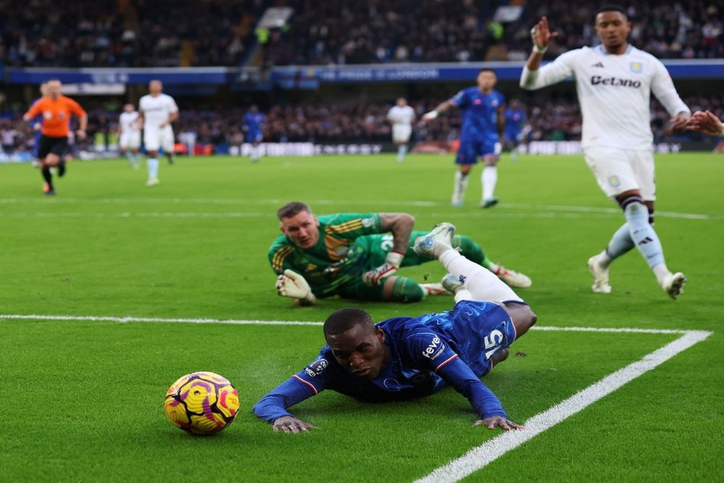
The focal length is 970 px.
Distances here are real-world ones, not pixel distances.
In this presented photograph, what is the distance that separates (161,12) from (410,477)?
5784 cm

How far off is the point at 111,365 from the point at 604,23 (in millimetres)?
4820

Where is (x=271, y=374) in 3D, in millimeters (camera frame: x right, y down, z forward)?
(-515, 750, 5512)

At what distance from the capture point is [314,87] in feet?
174

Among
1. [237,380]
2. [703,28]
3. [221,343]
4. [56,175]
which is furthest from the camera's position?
[703,28]

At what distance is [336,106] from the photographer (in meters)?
54.3

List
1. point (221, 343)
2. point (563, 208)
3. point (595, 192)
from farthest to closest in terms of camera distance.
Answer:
point (595, 192) > point (563, 208) > point (221, 343)

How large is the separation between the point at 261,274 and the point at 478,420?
5.32 meters

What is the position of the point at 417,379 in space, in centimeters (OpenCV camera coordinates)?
(28, 69, 489)

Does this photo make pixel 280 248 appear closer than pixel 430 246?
No

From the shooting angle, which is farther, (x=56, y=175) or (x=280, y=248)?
(x=56, y=175)

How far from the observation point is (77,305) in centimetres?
773

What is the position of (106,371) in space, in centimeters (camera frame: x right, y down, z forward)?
(-145, 74, 555)

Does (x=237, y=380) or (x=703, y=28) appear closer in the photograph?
(x=237, y=380)

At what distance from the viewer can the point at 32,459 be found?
3980 mm

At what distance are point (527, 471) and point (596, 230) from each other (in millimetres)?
9317

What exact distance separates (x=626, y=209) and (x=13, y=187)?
17694mm

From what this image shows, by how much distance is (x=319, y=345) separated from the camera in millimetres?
6270

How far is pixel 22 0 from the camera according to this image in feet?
185

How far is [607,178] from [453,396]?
3.43 meters

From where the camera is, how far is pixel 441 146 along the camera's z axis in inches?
1822

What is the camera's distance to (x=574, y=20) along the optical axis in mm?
49594

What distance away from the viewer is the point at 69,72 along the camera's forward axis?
51.8m
